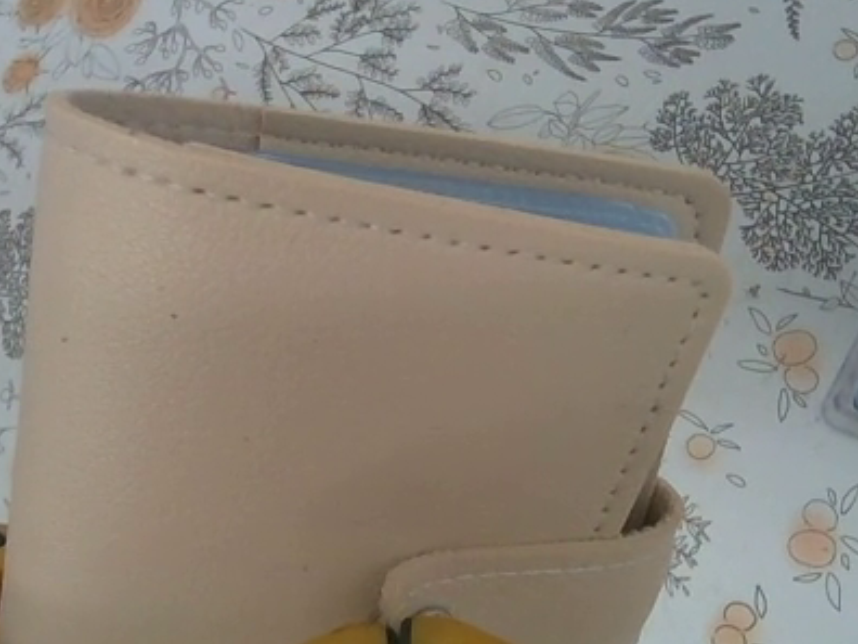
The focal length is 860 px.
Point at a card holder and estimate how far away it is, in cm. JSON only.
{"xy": [330, 400], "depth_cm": 8.3}
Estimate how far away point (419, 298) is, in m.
0.080
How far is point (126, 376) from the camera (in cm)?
8.1
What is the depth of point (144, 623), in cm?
9.5
